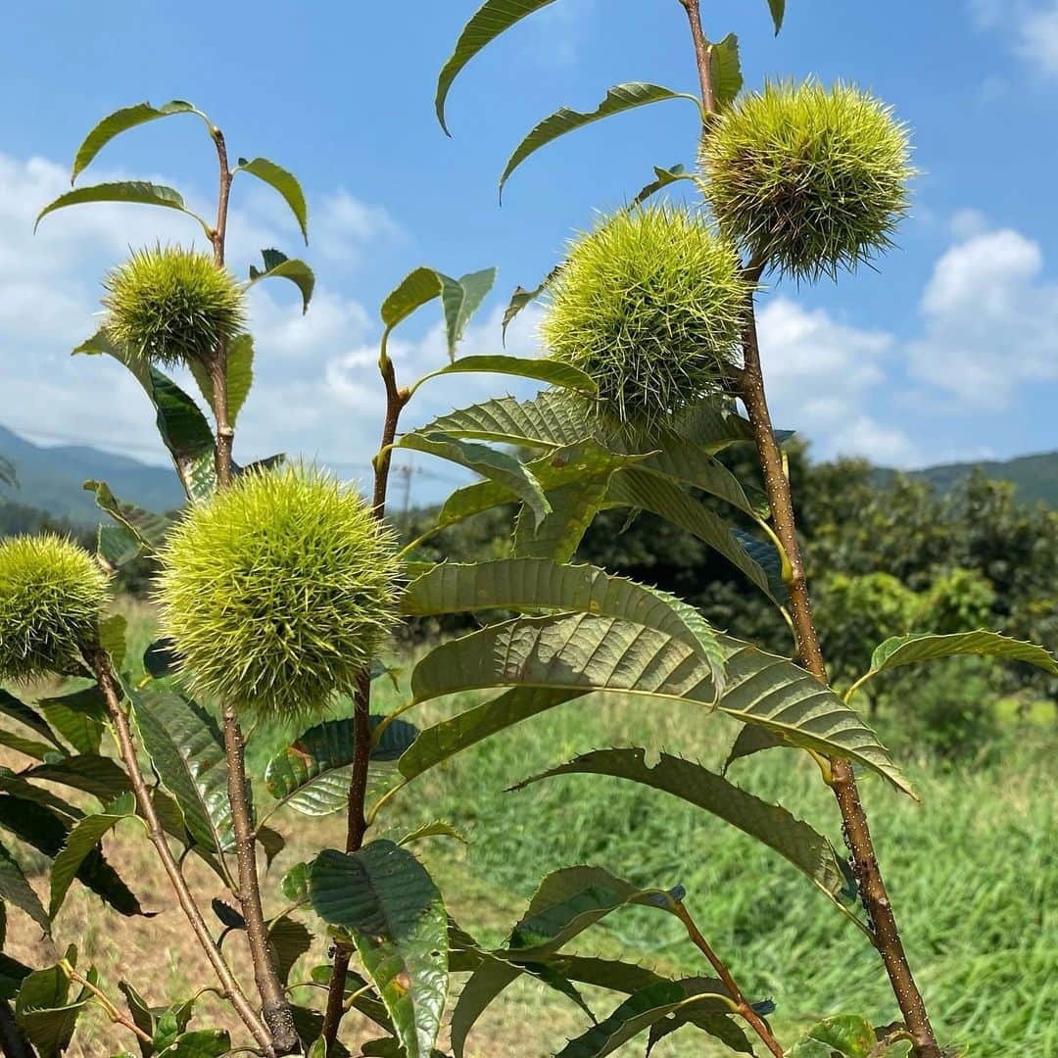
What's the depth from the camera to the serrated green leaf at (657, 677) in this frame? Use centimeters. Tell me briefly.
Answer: Looks like 48.1 centimeters.
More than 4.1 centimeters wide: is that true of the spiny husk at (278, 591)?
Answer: Yep.
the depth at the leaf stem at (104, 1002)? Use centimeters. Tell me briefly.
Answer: Roughly 58.2 centimeters.
